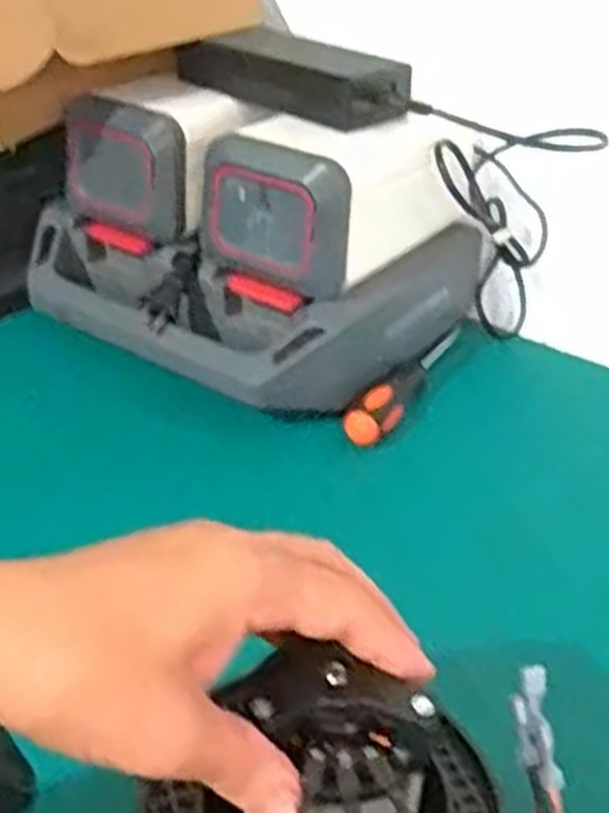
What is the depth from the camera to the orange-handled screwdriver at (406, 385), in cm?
67.5
